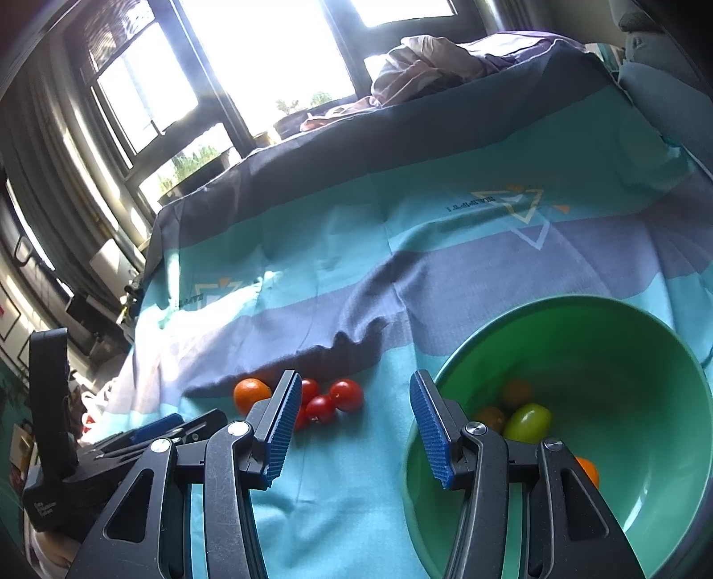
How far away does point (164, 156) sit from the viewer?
927 millimetres

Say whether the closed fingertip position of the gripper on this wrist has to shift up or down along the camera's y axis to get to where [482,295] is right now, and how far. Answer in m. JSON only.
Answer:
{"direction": "up", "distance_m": 0.047}

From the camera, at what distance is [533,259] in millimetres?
279

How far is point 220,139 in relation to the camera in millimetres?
951

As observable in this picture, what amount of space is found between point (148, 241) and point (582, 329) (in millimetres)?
1537

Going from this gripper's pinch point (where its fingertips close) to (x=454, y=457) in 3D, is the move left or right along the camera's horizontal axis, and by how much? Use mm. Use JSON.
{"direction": "right", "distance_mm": 28}

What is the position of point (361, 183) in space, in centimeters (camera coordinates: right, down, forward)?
(1.0, -23.2, 48.4)

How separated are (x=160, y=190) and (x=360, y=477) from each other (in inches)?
60.95

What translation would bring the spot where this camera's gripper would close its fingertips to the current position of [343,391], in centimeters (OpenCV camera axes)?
(-1.2, 3.8, 10.0)

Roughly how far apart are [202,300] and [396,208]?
1.406ft

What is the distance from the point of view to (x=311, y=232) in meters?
0.49

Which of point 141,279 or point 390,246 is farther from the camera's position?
point 141,279

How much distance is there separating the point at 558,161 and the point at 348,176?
412 millimetres

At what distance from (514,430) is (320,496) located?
0.526 feet

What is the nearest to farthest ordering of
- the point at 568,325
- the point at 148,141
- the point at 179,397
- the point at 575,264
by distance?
the point at 568,325 < the point at 575,264 < the point at 179,397 < the point at 148,141

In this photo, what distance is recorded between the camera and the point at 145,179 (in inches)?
38.65

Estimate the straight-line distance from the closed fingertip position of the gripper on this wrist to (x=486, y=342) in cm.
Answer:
9.2

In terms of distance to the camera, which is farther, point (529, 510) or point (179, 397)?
point (179, 397)

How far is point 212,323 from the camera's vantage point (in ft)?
1.46

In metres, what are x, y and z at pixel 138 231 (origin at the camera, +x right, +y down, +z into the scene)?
(-1.069, -0.364, 1.007)

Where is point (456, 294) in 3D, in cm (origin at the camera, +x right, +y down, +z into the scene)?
(11.1, -1.2, 29.0)

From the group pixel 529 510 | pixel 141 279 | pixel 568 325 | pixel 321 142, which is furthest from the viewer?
pixel 141 279

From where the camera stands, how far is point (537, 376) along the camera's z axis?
177mm

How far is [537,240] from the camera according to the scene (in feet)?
0.97

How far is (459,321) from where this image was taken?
263mm

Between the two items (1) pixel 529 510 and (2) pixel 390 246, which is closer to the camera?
(1) pixel 529 510

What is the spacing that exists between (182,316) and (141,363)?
0.462ft
